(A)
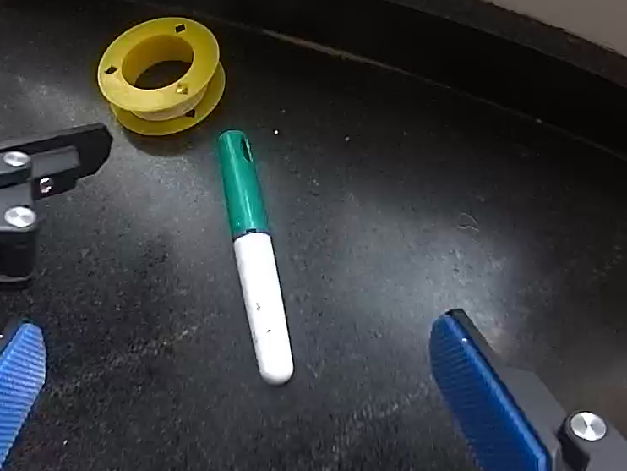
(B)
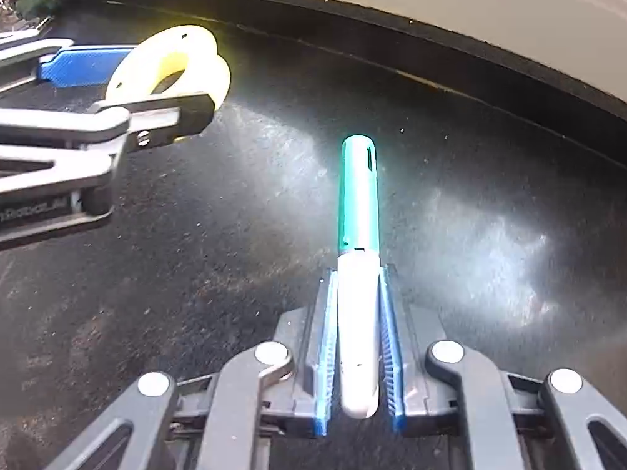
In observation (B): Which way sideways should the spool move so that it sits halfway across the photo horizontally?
Right.
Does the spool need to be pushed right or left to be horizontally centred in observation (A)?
Right.
